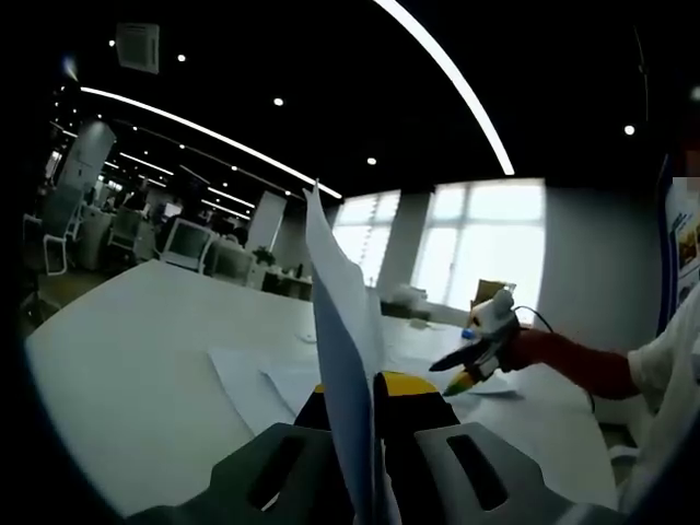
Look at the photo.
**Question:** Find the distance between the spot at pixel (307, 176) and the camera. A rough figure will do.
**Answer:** Roughly 409 centimeters.

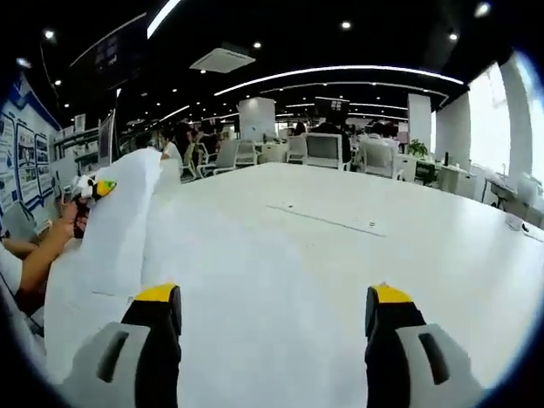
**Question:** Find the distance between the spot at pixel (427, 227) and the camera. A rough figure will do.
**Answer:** Roughly 31 centimeters.

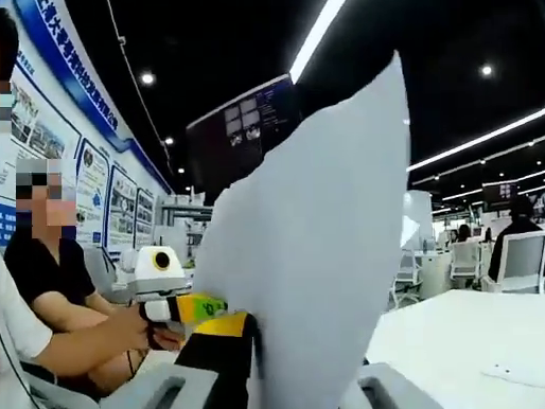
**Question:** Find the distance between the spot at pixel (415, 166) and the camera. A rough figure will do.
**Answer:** Roughly 412 centimeters.

